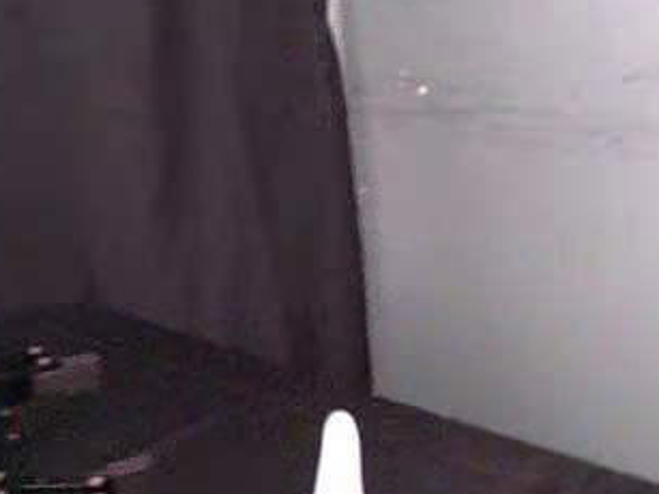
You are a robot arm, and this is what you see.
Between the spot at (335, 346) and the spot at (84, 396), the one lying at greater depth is the spot at (335, 346).
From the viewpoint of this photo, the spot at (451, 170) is 88.9 cm away.
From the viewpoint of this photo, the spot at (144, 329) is 80.8 cm away.
